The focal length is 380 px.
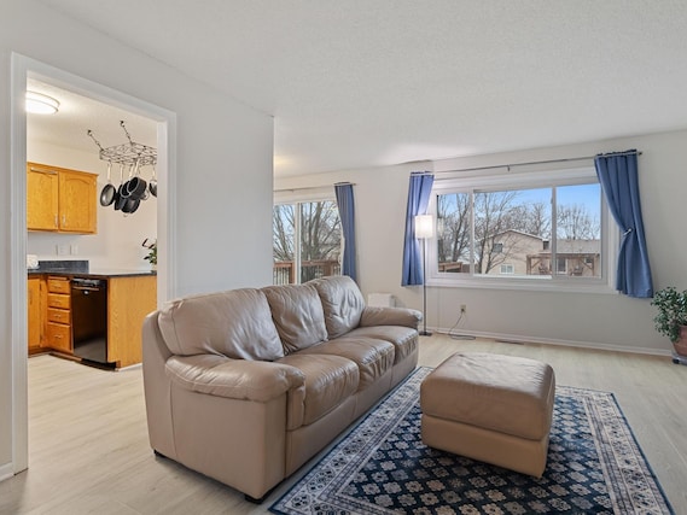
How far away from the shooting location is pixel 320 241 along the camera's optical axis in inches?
250

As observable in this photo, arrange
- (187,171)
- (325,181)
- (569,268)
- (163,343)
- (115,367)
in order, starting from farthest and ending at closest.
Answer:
(325,181) → (569,268) → (115,367) → (187,171) → (163,343)

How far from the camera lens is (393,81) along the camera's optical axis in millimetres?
2845

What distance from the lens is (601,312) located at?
4.19 metres

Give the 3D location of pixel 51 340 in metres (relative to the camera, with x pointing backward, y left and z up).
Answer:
(-4.16, 3.07, -0.88)

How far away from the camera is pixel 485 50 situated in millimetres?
2376

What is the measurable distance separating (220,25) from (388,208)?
3593mm

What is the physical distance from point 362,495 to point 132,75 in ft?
9.14

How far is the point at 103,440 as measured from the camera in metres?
2.27

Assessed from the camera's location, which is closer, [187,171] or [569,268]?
[187,171]

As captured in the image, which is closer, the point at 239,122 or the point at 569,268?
the point at 239,122

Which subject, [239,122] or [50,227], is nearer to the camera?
[239,122]

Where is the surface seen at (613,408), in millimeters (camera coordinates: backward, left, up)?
(-2593, -1897, -1056)

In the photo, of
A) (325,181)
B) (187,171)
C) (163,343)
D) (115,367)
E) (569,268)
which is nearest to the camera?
(163,343)

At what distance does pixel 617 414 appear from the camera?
8.19ft

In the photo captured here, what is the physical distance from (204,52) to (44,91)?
4.82ft

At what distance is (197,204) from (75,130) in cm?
217

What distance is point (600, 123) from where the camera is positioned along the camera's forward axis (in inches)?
142

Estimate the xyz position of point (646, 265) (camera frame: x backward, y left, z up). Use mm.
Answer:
(-3843, -3162, -87)

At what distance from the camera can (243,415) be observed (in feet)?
5.48

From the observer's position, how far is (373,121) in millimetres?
3705

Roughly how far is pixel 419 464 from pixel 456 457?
221 millimetres

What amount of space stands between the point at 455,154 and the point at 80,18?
3.95 m
